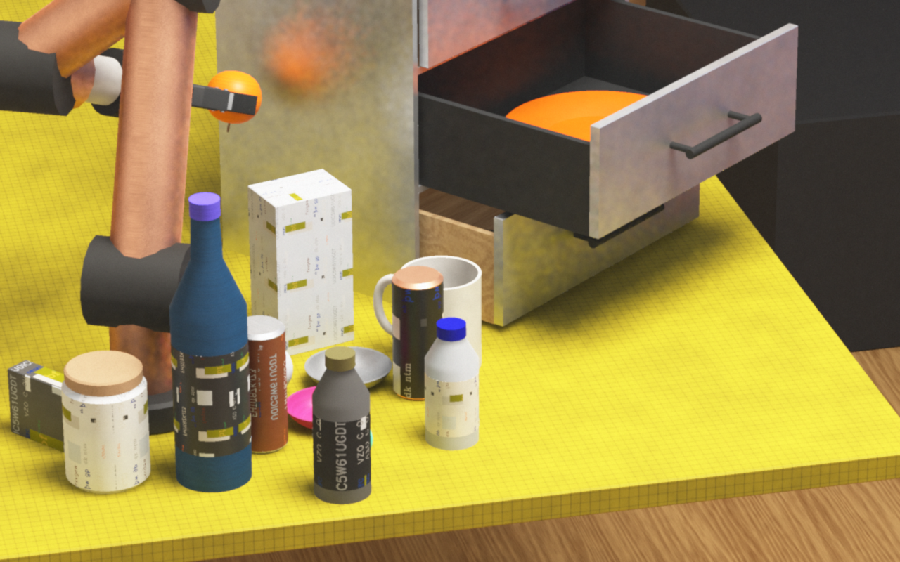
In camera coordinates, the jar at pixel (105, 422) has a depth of 3.79 m.
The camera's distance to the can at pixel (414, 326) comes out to 3.97 m.
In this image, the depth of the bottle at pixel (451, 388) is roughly 3.88 m.
